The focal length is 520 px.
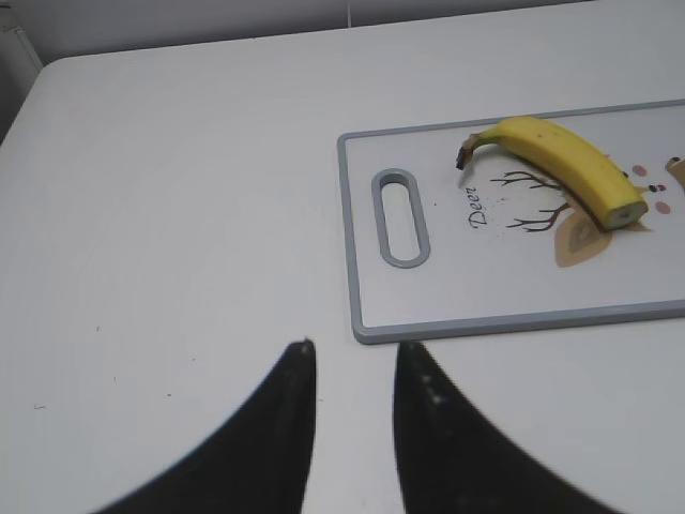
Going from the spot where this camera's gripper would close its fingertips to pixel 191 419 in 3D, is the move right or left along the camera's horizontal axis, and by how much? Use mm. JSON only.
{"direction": "left", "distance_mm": 104}

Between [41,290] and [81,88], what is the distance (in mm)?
292

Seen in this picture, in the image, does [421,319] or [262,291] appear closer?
[421,319]

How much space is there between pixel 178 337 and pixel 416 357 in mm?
316

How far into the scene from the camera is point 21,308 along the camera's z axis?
418 millimetres

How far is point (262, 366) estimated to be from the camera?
369mm

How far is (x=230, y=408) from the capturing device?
0.351 m

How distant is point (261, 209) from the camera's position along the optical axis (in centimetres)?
46.7

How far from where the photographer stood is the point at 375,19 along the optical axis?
68.1 centimetres

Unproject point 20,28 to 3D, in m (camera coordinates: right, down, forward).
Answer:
(-0.397, -0.260, 0.646)

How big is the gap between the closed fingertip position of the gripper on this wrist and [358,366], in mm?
250

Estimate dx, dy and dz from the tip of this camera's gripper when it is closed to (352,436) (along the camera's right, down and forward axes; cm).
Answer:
(0.2, 9.1, 21.3)

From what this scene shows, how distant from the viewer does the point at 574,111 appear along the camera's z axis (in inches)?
20.14

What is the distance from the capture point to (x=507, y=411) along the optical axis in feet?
1.108

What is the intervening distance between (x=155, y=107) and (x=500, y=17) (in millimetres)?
418

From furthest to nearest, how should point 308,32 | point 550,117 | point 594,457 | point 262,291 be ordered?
1. point 308,32
2. point 550,117
3. point 262,291
4. point 594,457

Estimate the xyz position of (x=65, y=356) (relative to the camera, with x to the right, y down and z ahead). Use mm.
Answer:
(-204, 84, 387)

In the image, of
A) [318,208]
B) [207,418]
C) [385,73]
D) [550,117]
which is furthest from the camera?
[385,73]

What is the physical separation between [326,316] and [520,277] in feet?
0.485

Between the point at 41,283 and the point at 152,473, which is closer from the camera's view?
the point at 152,473

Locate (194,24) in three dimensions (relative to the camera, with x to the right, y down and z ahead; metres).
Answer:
(-0.190, -0.273, 0.665)

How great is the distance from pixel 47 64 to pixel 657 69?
72.2 centimetres

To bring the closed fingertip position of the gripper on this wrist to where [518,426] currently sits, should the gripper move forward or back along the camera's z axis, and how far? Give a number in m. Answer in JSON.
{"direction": "forward", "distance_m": 0.211}

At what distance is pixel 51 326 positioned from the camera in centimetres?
40.5

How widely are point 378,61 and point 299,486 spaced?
1.853 ft

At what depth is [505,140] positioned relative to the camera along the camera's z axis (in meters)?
0.461

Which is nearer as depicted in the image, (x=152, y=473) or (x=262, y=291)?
(x=152, y=473)
